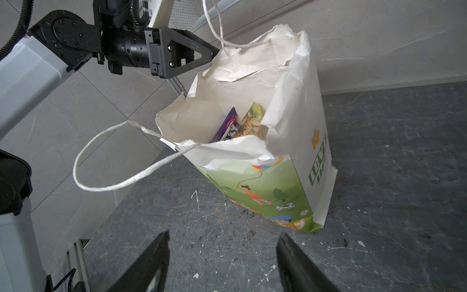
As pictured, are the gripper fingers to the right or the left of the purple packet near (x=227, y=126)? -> Left
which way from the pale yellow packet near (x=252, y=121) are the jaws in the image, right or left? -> Left
